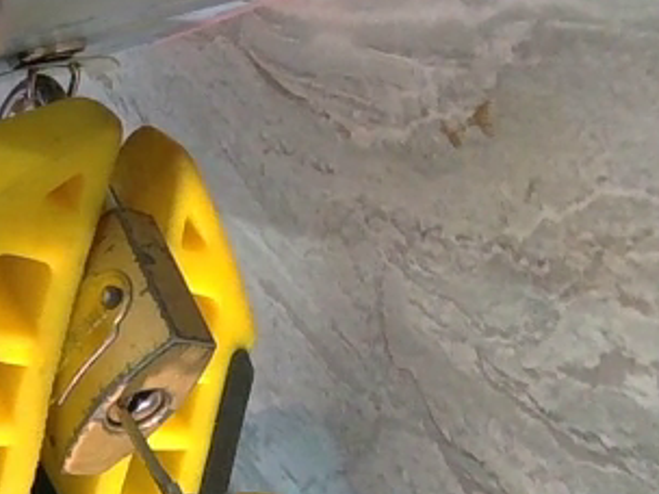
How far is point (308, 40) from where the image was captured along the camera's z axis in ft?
0.49

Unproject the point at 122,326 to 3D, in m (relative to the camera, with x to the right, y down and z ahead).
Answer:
(-0.028, 0.011, 0.110)

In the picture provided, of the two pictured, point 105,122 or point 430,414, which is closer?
point 105,122

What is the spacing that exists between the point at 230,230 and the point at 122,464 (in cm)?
10.1

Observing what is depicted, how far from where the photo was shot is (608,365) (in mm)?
108

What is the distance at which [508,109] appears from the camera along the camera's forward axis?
0.359 feet

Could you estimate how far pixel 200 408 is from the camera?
13.3 cm

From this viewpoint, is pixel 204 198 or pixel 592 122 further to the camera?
pixel 204 198

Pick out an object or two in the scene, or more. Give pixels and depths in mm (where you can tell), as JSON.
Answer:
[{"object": "thin silvery metal key", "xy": [152, 460]}, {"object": "small brass-gold metal padlock", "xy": [133, 334], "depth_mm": 109}, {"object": "marble table", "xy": [636, 250], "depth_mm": 99}]

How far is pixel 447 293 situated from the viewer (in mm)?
135

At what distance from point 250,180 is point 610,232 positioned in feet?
0.35

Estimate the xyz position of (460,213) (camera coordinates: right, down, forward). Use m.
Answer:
(0.018, -0.005, 0.125)

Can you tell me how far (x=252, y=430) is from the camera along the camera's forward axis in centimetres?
25.4

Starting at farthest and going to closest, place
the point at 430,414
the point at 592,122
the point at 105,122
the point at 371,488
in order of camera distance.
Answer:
the point at 371,488, the point at 430,414, the point at 105,122, the point at 592,122

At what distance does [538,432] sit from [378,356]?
0.142 ft

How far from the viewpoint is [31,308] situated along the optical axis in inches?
4.40

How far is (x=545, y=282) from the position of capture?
0.373 feet

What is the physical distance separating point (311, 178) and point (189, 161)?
0.136ft
